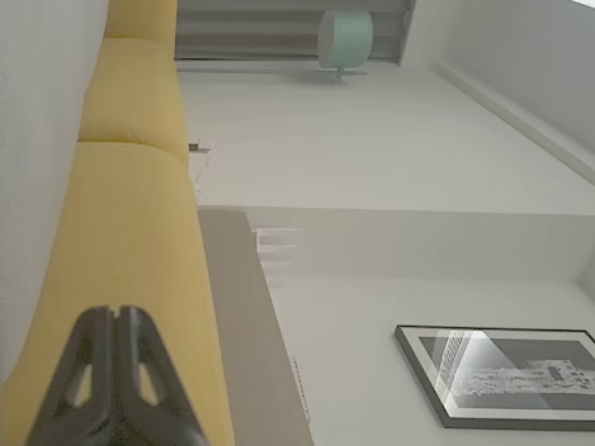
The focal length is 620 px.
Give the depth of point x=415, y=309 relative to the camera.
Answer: 230 centimetres
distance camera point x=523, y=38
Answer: 349 centimetres
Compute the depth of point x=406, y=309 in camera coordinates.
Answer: 228 centimetres
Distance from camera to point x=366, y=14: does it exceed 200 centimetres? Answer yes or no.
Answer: yes
